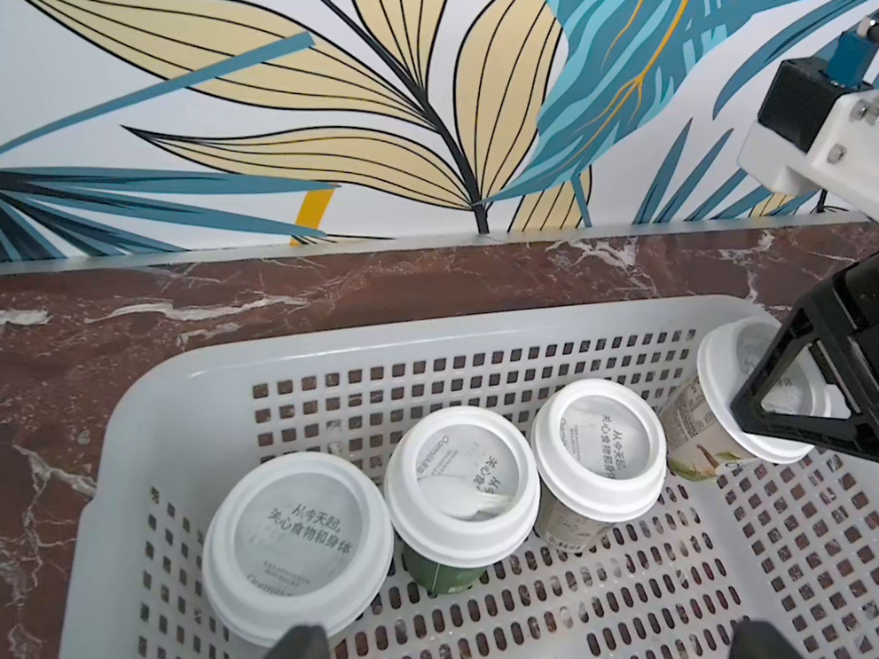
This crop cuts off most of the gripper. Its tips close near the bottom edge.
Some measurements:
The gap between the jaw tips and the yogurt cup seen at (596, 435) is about 9 inches.
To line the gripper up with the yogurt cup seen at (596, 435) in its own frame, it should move 1 inch to the right and 4 inches down.
